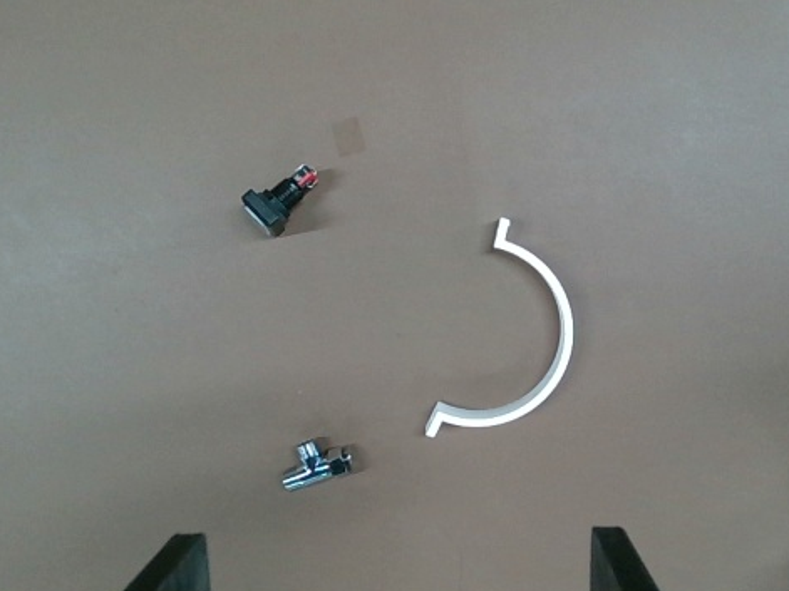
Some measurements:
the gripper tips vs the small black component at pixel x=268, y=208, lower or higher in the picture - lower
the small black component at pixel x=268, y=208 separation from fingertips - 398 millimetres
